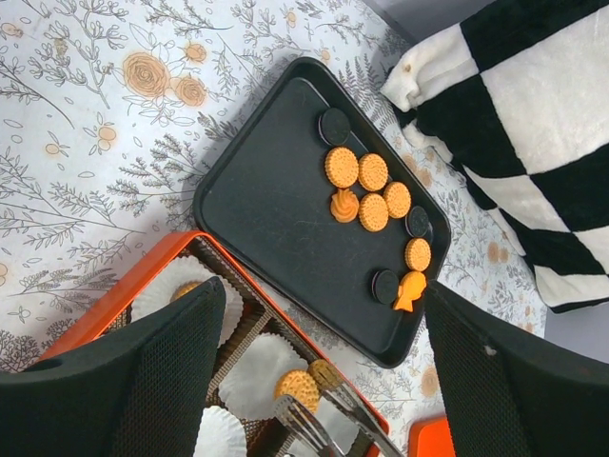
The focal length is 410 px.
[request] Using clock directions with 12 straight ahead, is the orange box at (151, 264) nearer 3 o'clock or 9 o'clock for someone in front of the camera facing it?
[reply] 3 o'clock
[request] Which of left or right would make the claim 'the round cookie at (372, 213) isn't on the gripper's ___' a lie, judging by the camera view?
[reply] right
[request] To separate the round cookie at (372, 213) from the gripper, is it good advice to move the round cookie at (372, 213) toward the camera image's right?
[reply] yes
